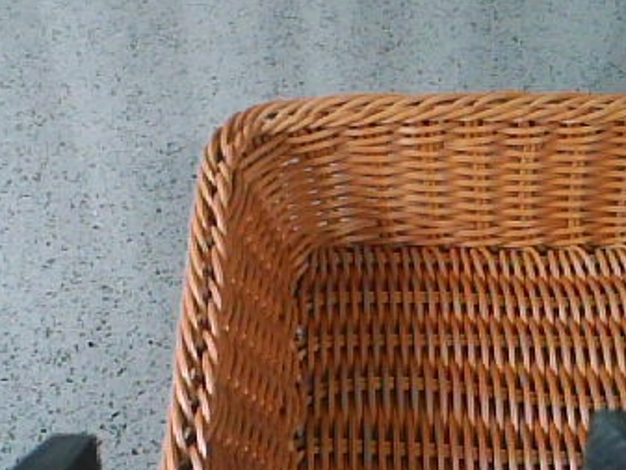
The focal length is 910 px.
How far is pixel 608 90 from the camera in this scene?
18.86 inches

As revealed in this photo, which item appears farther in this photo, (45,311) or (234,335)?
(45,311)

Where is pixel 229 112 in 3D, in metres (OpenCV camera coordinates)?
(-0.043, -0.063, 0.471)

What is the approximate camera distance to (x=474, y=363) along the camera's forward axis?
0.352 meters

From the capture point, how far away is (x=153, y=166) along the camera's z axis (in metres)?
0.446

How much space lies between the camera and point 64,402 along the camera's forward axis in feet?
1.178

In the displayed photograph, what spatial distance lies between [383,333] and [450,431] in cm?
5.0

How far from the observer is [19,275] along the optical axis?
1.318ft

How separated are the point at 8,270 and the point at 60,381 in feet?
0.215

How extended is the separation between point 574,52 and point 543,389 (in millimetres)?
231

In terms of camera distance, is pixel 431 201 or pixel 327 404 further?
pixel 431 201

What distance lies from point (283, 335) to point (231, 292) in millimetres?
41

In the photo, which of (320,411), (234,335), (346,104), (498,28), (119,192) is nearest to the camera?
(234,335)

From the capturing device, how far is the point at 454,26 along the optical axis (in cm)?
51.9

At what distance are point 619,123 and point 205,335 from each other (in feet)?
0.629

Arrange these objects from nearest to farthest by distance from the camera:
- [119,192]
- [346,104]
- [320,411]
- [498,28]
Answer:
[320,411] < [346,104] < [119,192] < [498,28]

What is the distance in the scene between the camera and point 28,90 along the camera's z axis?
0.484m

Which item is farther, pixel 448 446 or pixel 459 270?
pixel 459 270

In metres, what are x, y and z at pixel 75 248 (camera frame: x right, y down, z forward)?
(-0.105, 0.006, 0.412)

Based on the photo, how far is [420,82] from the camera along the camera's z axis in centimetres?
48.6

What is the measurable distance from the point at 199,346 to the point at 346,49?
25.6 cm

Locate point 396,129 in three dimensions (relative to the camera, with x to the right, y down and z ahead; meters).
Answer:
(0.034, -0.043, 0.371)

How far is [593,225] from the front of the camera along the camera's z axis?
387 millimetres
